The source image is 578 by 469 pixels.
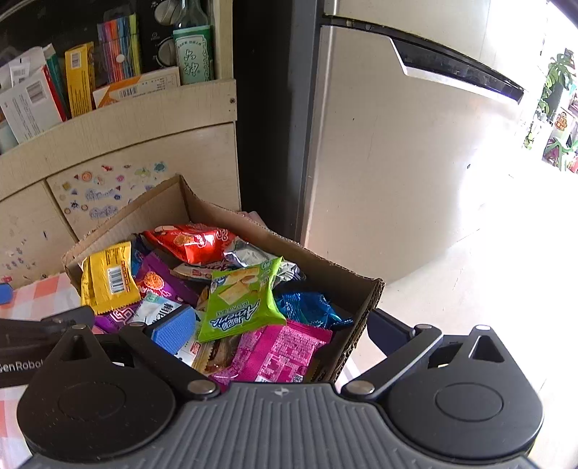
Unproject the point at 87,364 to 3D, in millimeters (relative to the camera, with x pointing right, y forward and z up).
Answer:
(-54, 54, -33)

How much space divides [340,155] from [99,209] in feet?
1.053

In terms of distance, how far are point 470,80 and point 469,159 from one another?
166 mm

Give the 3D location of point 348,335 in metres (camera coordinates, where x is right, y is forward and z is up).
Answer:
(0.053, 0.202, -0.070)

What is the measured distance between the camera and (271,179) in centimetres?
46.1

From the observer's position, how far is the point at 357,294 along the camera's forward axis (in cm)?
24.9

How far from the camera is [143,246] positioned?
27.6 centimetres

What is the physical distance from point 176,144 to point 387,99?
0.256 meters

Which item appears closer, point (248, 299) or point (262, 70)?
point (248, 299)

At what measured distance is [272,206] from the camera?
499 millimetres

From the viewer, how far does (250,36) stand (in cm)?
33.5

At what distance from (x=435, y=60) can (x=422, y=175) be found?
7.31 inches

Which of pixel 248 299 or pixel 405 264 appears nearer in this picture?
pixel 248 299

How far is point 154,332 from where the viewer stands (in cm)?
9.0

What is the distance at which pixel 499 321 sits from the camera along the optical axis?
613 millimetres

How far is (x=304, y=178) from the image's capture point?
1.223ft

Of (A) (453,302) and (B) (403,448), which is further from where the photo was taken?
(A) (453,302)

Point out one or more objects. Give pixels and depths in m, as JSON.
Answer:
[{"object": "cardboard box", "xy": [224, 213], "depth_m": 0.311}, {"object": "silver fridge", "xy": [397, 144], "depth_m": 0.301}]
